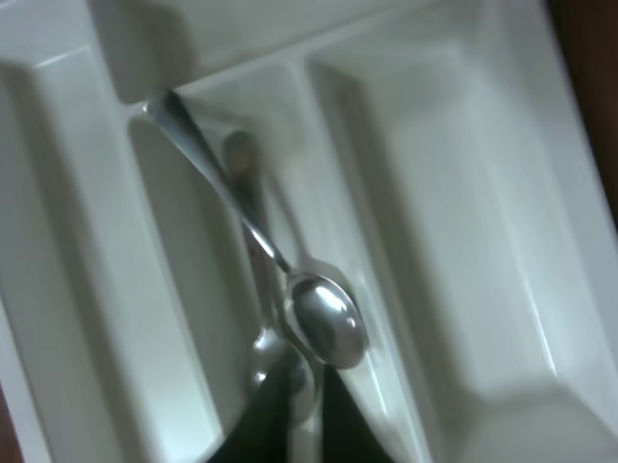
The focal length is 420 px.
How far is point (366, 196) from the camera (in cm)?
25.7
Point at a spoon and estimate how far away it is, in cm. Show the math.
Position in the image: (325, 322)
Edges: (146, 103), (361, 360)
Apparent span = √((361 - 146)² + (360 - 103)²) = 335 px
Actual span ≈ 19.1 cm
Distance = focal length × actual span / apparent span = 420 × 19.1 / 335 = 23.9 cm
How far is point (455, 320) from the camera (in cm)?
25.3
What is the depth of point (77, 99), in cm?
27.8
